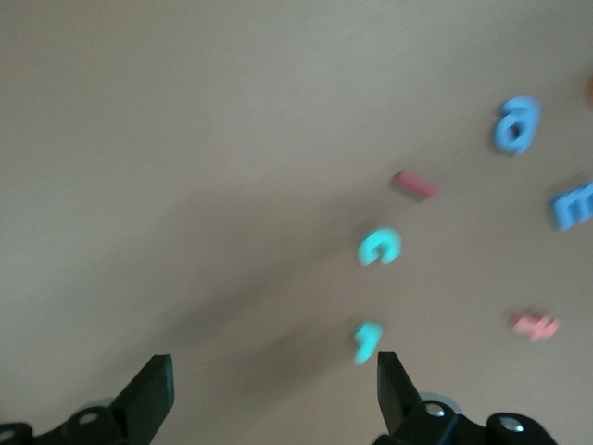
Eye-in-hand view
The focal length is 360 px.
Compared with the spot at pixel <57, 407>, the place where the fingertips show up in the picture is higher.
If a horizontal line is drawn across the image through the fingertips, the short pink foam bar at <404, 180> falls above it.
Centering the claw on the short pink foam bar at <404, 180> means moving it 8.1 centimetres right and 8.6 centimetres up.
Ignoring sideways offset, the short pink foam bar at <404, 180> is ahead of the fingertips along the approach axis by 8.5 centimetres.
